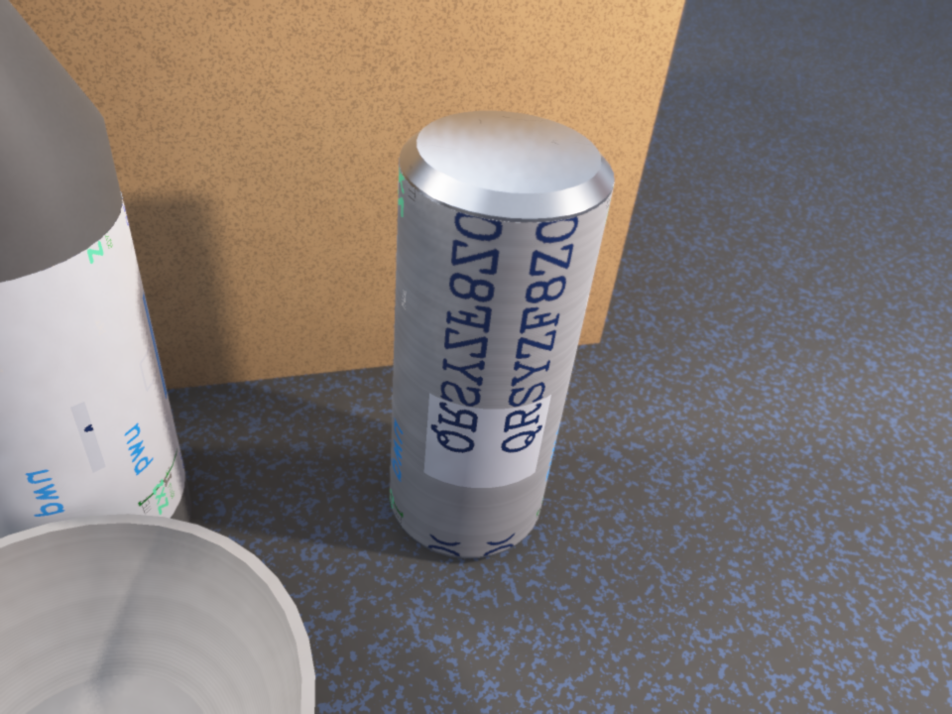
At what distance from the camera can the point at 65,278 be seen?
0.556ft

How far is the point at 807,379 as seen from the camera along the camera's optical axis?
1.127ft

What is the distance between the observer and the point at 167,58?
0.225 metres

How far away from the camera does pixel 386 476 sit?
279mm

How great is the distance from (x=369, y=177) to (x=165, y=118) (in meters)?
0.067

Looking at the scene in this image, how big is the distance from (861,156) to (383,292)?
0.406 meters

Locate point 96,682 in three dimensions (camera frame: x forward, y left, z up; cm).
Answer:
(20.8, 10.3, -8.8)

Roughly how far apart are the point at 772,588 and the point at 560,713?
0.087 m

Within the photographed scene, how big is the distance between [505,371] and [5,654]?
15.0 centimetres

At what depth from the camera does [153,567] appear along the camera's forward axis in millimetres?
211

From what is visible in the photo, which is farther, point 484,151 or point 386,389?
point 386,389

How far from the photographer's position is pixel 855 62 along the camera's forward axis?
70.2 cm

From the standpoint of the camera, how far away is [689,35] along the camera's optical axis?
2.365 feet

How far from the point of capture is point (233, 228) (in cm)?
26.6

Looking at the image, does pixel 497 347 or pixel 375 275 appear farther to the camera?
pixel 375 275

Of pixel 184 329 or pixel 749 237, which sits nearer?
pixel 184 329

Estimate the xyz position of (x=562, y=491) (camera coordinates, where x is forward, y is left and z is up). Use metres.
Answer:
(0.281, -0.032, -0.049)
